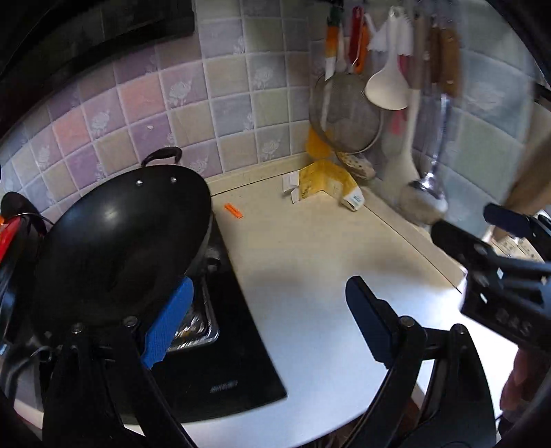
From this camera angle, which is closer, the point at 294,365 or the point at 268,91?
the point at 294,365

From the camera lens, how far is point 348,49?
297mm

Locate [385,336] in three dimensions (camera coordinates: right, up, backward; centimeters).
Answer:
(4.5, -4.6, -6.5)

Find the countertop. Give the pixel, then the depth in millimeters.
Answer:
(310, 261), 398 millimeters

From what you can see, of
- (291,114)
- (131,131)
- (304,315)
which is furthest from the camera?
(291,114)

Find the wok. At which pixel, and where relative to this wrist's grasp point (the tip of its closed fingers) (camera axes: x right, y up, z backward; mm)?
[114,241], offset (-333, -12, -227)

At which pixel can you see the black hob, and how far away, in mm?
(224, 361), 256 mm

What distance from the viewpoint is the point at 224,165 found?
22.78 inches

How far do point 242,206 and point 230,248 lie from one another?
149mm

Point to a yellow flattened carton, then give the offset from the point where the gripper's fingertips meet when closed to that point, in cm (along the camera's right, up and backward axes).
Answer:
[327, 182], offset (14.8, 13.1, -40.9)

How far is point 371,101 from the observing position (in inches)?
11.48

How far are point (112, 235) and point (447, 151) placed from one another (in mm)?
656

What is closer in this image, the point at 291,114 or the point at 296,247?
the point at 296,247

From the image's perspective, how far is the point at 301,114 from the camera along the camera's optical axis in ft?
1.880

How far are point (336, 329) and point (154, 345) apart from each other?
0.293m

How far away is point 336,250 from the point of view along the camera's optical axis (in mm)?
411

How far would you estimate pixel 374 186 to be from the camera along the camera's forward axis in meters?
0.433

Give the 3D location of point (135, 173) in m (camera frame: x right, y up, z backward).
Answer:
(-0.288, 0.097, -0.376)

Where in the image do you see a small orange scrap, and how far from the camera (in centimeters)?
(233, 211), 53.7 centimeters

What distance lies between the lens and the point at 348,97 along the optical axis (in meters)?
0.350

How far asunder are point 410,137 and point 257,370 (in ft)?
1.413

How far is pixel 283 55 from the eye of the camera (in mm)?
451
